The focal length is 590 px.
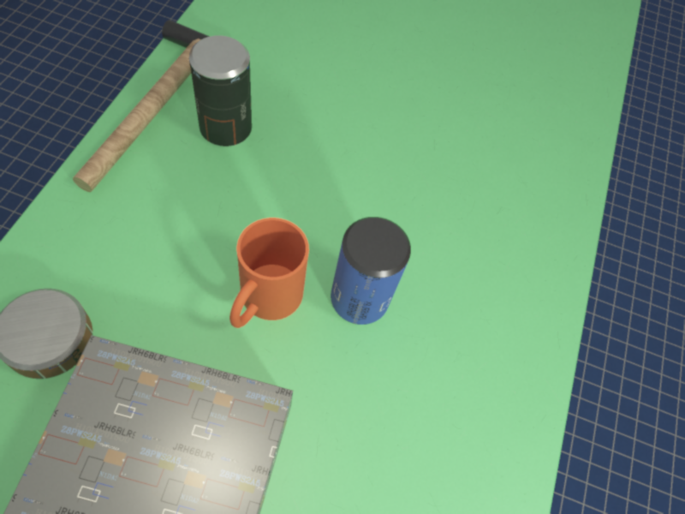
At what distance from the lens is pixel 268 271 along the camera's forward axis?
2.166 feet

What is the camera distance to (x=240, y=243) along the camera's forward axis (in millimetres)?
567

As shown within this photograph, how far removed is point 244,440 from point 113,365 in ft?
0.453

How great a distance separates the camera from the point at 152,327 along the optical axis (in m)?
0.619

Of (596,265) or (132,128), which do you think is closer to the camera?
(132,128)

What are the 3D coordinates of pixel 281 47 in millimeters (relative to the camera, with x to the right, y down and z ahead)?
(-86, -296, 837)

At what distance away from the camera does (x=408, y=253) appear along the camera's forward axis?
555 millimetres

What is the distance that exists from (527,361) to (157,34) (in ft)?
5.164

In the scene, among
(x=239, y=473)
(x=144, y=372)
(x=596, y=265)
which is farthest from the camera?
(x=596, y=265)

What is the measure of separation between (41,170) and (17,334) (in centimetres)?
109.0

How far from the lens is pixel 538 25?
3.030ft

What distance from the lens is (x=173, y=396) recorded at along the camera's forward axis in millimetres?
530

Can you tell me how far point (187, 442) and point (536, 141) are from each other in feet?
1.924

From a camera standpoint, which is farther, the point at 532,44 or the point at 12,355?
the point at 532,44

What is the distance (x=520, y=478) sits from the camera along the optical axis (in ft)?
1.924

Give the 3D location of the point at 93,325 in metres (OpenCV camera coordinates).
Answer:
(-0.257, 0.070, 0.613)

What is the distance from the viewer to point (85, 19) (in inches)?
70.07
